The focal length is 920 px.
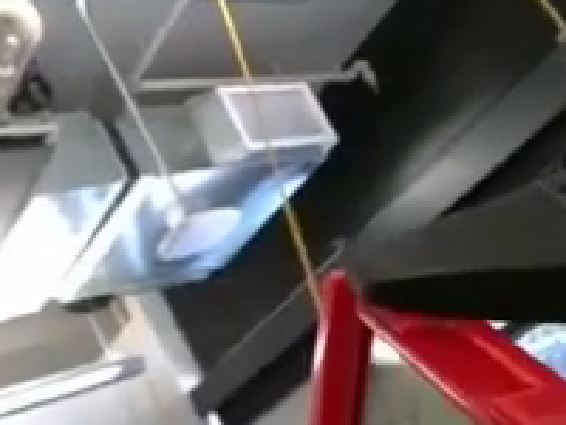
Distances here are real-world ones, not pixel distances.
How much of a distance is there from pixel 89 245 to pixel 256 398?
1605mm

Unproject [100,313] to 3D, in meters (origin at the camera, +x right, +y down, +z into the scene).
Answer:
(-0.929, 0.527, 4.771)

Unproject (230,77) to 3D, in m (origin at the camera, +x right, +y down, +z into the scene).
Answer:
(-0.203, -0.530, 3.819)

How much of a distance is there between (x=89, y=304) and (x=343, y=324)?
4.748 meters

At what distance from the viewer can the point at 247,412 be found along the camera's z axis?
497.9cm

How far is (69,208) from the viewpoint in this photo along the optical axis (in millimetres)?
3417

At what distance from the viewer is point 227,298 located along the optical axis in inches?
192.09

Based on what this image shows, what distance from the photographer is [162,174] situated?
139.21 inches

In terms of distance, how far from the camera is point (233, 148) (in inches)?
145.11

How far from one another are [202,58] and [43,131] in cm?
78.4

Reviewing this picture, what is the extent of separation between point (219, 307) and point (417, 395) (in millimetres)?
4852

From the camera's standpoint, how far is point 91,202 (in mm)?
3452

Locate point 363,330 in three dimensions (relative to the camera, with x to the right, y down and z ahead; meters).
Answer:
(0.012, 0.017, 0.134)

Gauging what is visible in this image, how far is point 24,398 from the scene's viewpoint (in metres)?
4.293

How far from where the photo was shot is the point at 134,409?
4922 millimetres

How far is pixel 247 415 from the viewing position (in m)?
4.983
